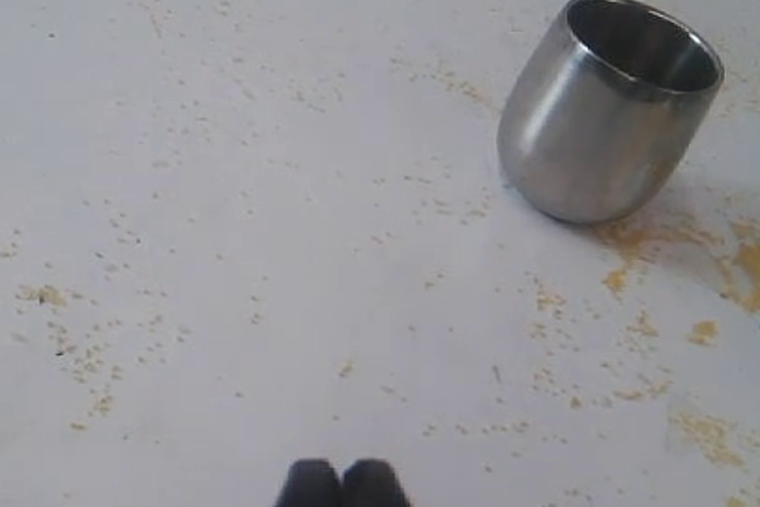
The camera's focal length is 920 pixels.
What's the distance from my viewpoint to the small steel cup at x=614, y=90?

33.2 centimeters

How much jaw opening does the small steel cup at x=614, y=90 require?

6.8 centimeters

